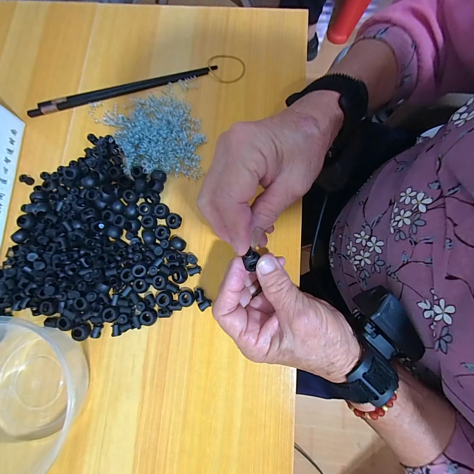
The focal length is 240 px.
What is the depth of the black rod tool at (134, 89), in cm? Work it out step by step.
Opposite edges: (26, 112), (218, 67)
True size across the line of sight: about 25.6 cm
Size in pixels = sqrt((218 - 26)^2 + (112 - 67)^2) = 197 px
Depth = focal length * true size / size in pixels = 240 * 25.6 / 197 = 31.2 cm
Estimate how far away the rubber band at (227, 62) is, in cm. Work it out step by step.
Opposite edges: (207, 65), (245, 65)
True size across the line of sight: about 5.1 cm
Size in pixels = 245 - 207 = 38 px
Depth = focal length * true size / size in pixels = 240 * 5.1 / 38 = 32.2 cm
